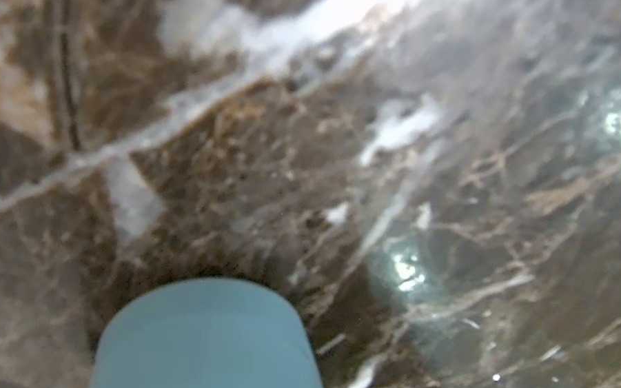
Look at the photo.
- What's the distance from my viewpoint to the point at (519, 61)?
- 2.7 inches
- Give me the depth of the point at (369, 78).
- 2.6 inches
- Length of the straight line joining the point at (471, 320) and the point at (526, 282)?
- 0.5 inches
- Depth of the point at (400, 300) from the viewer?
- 3.8 inches
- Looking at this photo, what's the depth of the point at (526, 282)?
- 3.9 inches
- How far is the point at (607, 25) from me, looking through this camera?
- 2.7 inches
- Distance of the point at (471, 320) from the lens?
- 4.1 inches
